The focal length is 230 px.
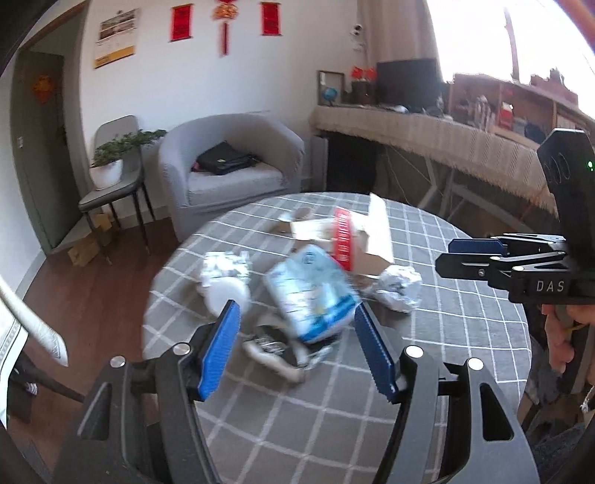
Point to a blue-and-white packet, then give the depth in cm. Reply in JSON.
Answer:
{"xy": [312, 294], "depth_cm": 18.4}

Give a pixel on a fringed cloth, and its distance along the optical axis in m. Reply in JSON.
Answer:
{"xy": [446, 138], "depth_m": 0.686}

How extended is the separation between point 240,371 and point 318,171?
1656 mm

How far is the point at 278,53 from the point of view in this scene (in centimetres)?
119.5

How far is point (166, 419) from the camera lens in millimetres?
40

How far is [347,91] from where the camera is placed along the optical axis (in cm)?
149.2

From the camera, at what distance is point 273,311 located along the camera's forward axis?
0.706ft

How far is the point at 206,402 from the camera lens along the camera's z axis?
0.14 metres

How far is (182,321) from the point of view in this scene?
19.8cm

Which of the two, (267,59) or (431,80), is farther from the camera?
(267,59)

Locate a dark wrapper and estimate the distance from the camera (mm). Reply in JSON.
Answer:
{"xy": [272, 343], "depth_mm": 153}

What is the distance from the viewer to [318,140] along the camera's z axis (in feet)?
5.00

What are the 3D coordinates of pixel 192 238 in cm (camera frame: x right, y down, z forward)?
(-15.4, -1.2, 31.8)

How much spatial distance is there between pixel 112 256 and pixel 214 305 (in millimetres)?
1455

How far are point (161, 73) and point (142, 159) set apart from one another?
0.61 m

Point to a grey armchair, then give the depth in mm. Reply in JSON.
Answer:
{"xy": [231, 164], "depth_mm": 1130}

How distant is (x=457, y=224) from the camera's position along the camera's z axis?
3.295 feet

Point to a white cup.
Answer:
[227,296]

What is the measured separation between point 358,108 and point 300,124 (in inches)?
22.91

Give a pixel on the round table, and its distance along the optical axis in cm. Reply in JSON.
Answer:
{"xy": [465, 335], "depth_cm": 17.1}

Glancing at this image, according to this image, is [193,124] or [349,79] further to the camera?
[349,79]

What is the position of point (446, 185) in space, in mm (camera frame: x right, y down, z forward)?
(816, -329, 1014)

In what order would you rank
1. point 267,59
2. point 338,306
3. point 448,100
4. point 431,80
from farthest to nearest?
point 267,59
point 431,80
point 448,100
point 338,306
